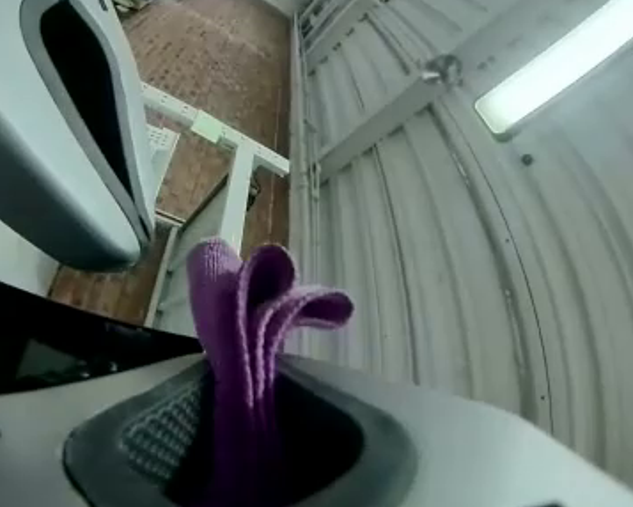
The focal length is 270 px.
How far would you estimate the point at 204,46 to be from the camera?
181.7 cm

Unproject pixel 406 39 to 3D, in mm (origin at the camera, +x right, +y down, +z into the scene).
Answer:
(875, -1767, 1931)

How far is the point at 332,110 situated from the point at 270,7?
293.5cm

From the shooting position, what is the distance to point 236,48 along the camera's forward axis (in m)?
2.143

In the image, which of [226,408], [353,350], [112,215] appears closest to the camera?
[112,215]

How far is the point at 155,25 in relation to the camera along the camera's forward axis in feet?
4.861

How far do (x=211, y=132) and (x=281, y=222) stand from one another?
3.501 feet

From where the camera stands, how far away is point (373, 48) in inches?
89.16

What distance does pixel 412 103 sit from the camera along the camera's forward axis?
5.291 ft

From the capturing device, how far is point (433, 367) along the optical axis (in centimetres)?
116.2

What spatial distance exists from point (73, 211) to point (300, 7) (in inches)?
217.35

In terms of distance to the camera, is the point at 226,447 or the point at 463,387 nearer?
the point at 226,447

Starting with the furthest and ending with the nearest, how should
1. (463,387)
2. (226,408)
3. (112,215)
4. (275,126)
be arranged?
1. (275,126)
2. (463,387)
3. (226,408)
4. (112,215)

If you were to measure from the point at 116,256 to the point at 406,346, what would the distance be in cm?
139.7

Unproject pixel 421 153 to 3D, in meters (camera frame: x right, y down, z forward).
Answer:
(0.654, -0.589, 1.587)

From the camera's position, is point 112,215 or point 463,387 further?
point 463,387

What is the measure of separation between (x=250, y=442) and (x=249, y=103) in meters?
2.297

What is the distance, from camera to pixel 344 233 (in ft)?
6.101

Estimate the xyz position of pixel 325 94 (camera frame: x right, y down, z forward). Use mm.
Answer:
(165, -1711, 2682)

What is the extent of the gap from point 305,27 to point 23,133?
5.015 meters

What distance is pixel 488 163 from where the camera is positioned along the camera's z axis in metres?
1.252

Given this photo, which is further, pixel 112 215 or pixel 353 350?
pixel 353 350

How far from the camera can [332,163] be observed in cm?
206.6
